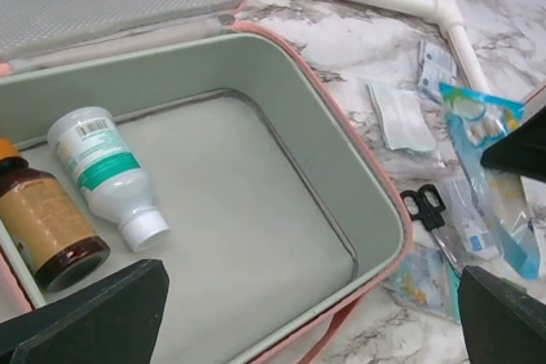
How far from the brown bottle seen at (58, 242) is the white bottle seen at (87, 141)?
7.4 cm.
What is the distance between the camera and the brown bottle seen at (58, 242)?
29.9 cm.
Would a 9.9 cm slot accommodate the white bottle seen at (87, 141) widthwise?
Yes.
